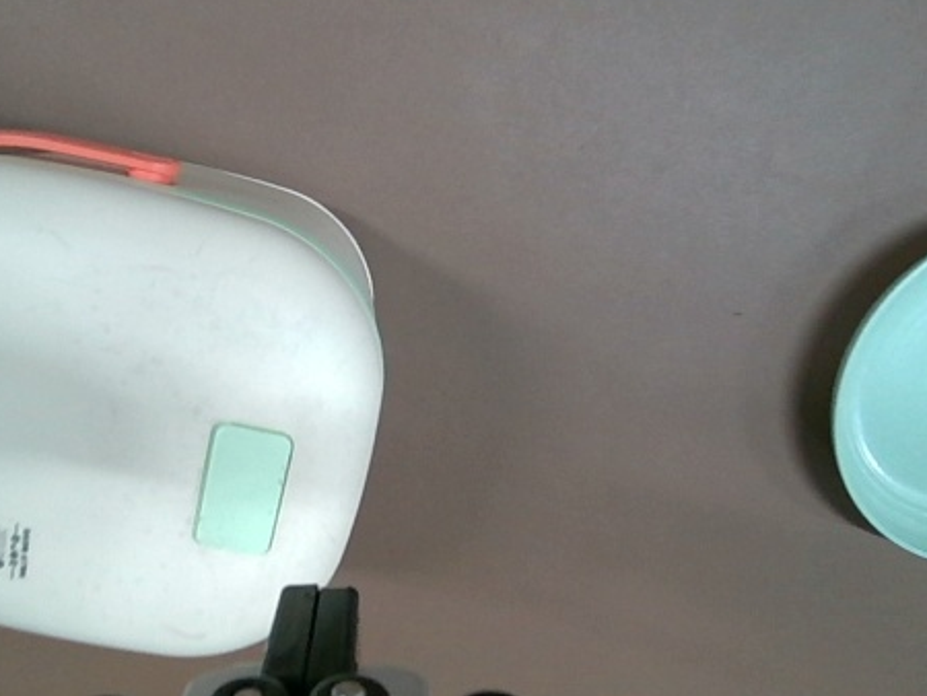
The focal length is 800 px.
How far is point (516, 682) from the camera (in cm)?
48.5
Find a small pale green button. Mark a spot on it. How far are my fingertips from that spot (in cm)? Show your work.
Where the fingertips would meet: at (326, 609), depth ≈ 15.5 cm
Small pale green button: at (246, 474), depth ≈ 25.0 cm
Forward = object depth - fingertip depth = 25.0 - 15.5 = 9.5 cm
Right of the fingertips ≈ -3.1 cm
Down from the fingertips ≈ -1.0 cm
Total distance = sqrt(forward^2 + right^2 + down^2) = sqrt(9.5^2 + (-3.1)^2 + (-1.0)^2) = 10.0 cm
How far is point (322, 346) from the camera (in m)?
0.24
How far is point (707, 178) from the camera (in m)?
0.40
